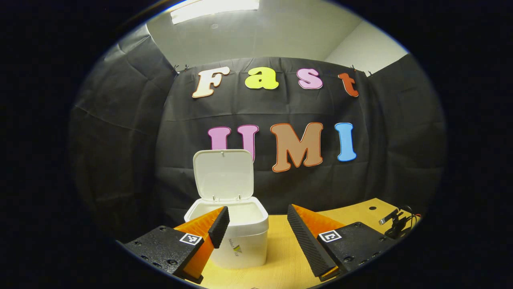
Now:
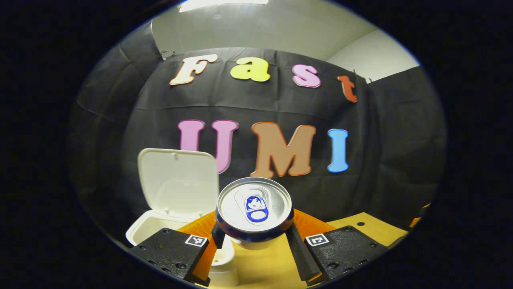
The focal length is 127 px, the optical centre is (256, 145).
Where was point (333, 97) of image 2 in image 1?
[335, 95]
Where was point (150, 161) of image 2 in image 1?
[203, 161]
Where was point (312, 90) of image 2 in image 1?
[316, 91]
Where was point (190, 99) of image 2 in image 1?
[214, 110]
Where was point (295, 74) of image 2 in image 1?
[299, 79]
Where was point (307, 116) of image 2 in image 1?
[314, 114]
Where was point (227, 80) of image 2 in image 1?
[243, 90]
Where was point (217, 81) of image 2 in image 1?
[235, 92]
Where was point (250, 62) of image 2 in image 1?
[260, 72]
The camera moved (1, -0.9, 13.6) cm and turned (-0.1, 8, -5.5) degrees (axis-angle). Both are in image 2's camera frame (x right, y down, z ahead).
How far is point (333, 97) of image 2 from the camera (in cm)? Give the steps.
Same point in image 1: (335, 95)
Lens distortion: too large to triangulate
Depth ≈ 61.5 cm
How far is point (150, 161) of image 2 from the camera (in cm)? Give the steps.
Same point in image 1: (203, 161)
Lens distortion: too large to triangulate
Depth ≈ 19.9 cm
